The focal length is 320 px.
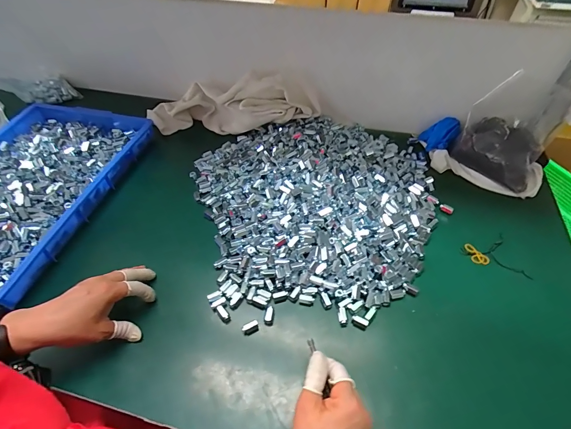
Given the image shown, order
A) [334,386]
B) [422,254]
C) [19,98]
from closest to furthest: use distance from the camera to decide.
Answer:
[334,386] < [422,254] < [19,98]

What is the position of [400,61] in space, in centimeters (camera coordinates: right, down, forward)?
(20.7, -27.4, 56.8)

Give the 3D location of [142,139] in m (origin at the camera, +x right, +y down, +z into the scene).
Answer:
(-0.300, -0.157, 0.662)

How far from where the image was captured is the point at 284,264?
469 millimetres

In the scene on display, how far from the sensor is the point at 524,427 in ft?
1.221

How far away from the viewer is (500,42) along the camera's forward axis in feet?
1.754

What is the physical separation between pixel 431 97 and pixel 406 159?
0.422ft

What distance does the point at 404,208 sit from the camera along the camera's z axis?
53.8 cm

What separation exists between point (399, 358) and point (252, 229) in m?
0.284

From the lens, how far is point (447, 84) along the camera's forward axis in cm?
59.4

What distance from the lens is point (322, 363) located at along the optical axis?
340mm

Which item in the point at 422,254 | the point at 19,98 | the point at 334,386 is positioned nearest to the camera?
the point at 334,386

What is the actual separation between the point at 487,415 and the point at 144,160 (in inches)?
27.27

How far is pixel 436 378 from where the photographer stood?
42.4cm

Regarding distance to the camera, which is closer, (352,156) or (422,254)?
(422,254)

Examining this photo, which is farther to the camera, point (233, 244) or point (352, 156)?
point (352, 156)

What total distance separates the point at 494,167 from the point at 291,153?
37.0cm

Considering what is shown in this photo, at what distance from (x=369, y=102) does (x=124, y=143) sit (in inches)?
20.34

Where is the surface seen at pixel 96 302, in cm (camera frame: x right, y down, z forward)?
(-22.2, 10.3, 37.2)

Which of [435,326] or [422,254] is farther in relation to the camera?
[422,254]

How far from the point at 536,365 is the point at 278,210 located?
39.8cm

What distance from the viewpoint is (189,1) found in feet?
2.104

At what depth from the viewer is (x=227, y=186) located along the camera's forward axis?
1.889 ft
